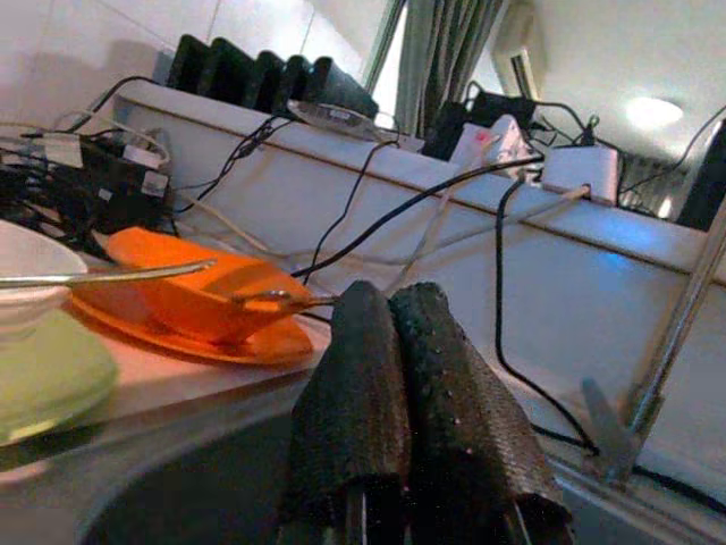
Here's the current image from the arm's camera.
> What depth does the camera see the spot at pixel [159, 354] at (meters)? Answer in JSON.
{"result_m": 0.336}
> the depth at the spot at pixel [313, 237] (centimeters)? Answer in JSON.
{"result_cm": 58.8}
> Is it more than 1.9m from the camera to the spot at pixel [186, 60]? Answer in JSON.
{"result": false}
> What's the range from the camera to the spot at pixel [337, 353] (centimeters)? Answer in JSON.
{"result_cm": 7.1}
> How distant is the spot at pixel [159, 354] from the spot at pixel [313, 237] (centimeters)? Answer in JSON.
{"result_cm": 28.6}
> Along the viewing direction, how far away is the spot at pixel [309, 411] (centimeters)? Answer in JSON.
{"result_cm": 6.4}
